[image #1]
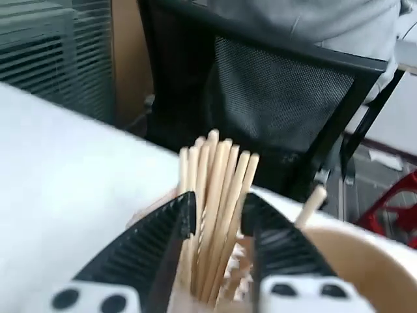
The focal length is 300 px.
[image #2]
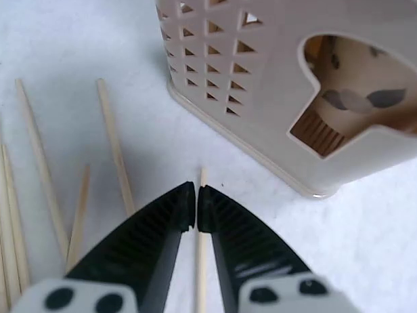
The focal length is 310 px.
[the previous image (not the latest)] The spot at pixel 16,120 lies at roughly 432 mm from the camera.
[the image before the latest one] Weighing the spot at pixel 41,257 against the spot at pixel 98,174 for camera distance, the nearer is the spot at pixel 41,257.
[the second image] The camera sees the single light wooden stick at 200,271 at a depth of 192 mm.
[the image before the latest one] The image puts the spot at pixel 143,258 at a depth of 90 mm.
